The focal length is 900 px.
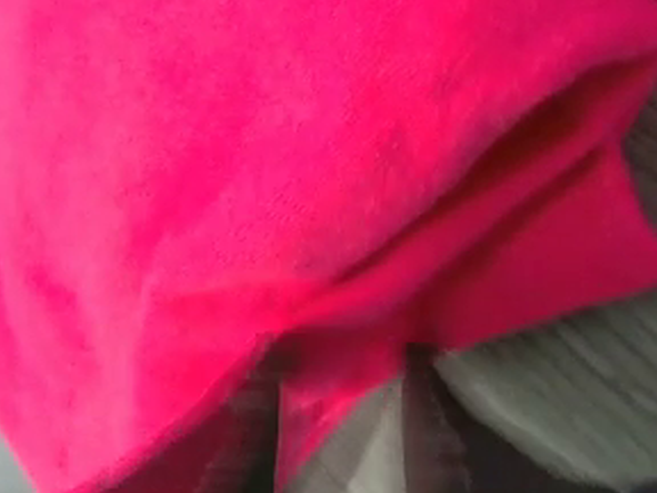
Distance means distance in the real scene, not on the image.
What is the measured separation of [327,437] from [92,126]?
0.253 feet

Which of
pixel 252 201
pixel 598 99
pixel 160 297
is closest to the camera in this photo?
pixel 598 99

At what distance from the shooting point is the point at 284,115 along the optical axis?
0.390 feet

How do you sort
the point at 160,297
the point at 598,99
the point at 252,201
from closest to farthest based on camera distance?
1. the point at 598,99
2. the point at 252,201
3. the point at 160,297

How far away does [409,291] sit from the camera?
0.433ft

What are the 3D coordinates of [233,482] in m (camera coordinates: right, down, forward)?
(-0.009, 0.024, 0.091)

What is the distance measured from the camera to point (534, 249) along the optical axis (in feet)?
0.402

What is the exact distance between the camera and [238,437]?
0.104 meters

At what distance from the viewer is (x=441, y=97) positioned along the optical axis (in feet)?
0.325

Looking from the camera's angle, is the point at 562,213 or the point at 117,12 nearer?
the point at 562,213

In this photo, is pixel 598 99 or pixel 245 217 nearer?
pixel 598 99

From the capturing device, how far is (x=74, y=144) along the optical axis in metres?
0.167

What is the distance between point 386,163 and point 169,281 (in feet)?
0.172

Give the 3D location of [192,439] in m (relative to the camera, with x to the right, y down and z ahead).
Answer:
(-0.015, 0.022, 0.103)

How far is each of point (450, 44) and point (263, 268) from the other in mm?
48

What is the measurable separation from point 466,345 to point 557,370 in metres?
0.015

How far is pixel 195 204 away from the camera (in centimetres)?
14.1

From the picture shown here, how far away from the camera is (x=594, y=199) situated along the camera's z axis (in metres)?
0.114

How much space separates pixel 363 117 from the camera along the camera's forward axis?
0.107 m

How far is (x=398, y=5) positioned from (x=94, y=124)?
7.7cm

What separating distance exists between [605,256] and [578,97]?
0.025 metres

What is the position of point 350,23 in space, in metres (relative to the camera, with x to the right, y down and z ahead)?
(0.003, -0.026, 0.106)

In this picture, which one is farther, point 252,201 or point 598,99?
point 252,201
